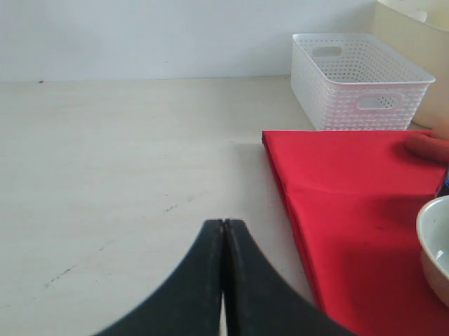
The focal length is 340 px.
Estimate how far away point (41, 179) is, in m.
0.420
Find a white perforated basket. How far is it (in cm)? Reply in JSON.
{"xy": [370, 70], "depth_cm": 62.2}
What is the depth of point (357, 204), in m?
0.370
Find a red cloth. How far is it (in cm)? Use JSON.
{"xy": [354, 189], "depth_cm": 39.0}
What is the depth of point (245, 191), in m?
0.405
